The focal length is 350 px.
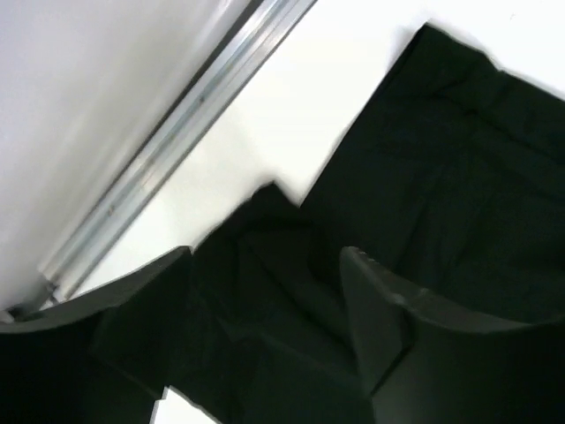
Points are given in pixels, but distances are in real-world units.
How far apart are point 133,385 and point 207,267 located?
0.727ft

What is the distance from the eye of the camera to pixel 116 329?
0.079 m

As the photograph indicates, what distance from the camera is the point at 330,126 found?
0.281 m

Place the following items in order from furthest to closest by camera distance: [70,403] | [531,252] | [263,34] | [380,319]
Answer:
[263,34], [531,252], [380,319], [70,403]

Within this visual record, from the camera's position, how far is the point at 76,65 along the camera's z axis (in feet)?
0.791

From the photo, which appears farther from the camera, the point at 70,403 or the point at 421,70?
the point at 421,70

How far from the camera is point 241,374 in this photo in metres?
0.305

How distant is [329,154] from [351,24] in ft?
0.335

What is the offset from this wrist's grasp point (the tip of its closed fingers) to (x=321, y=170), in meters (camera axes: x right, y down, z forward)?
(0.036, -0.055, 0.137)

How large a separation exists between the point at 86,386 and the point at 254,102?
0.260m

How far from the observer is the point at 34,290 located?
14.91 inches

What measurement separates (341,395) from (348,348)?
0.125 feet

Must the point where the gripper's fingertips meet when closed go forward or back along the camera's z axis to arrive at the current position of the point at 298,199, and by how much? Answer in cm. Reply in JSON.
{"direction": "forward", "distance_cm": 14.3}

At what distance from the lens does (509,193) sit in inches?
9.97

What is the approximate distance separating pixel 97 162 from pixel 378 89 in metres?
0.277

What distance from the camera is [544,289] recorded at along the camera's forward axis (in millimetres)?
252

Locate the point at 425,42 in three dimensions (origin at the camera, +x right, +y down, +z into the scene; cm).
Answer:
(10.4, -12.9, 25.4)

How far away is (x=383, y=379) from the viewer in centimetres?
9.1

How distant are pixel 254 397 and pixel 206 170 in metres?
0.205

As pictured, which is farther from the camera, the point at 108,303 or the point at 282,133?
the point at 282,133

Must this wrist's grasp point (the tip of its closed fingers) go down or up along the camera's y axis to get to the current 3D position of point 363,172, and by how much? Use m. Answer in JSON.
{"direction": "up", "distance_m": 0.052}

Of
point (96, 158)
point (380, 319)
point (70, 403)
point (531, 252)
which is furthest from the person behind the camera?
point (96, 158)

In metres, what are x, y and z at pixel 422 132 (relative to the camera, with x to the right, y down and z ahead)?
(0.105, -0.064, 0.263)

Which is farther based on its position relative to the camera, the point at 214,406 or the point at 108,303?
the point at 214,406

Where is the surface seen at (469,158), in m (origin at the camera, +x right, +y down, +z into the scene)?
(0.139, -0.044, 0.259)

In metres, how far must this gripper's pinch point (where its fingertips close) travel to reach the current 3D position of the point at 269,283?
0.145

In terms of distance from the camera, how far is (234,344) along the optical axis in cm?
30.7
